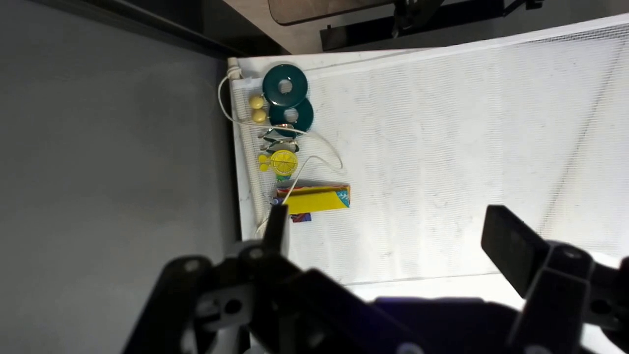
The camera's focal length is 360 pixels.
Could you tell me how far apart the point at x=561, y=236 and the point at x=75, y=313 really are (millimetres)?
518
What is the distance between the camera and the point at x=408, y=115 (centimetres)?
45.1
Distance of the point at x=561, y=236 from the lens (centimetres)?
45.8
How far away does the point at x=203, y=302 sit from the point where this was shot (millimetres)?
99
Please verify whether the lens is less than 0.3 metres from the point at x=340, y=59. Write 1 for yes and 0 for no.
0
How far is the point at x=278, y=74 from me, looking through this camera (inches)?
17.7
